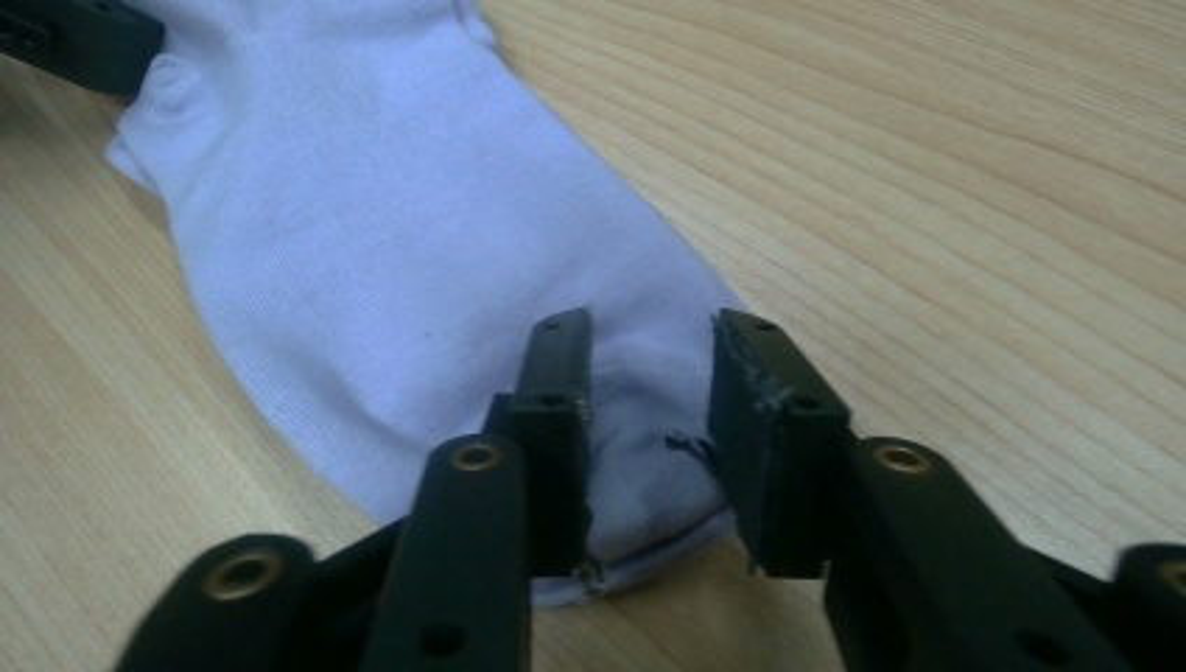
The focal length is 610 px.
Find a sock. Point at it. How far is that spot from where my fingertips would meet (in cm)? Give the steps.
Where the fingertips would meet: pixel (640, 371), depth ~ 11.2 cm
Sock: pixel (390, 211), depth ~ 11.6 cm
Forward = object depth - fingertip depth = 11.6 - 11.2 = 0.4 cm
Right of the fingertips ~ -4.7 cm
Down from the fingertips ~ -3.0 cm
Straight-line distance = sqrt(forward**2 + right**2 + down**2) = sqrt(0.4**2 + (-4.7)**2 + (-3.0)**2) = 5.6 cm
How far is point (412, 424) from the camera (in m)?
0.096
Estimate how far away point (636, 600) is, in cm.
9.9
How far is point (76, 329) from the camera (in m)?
0.137
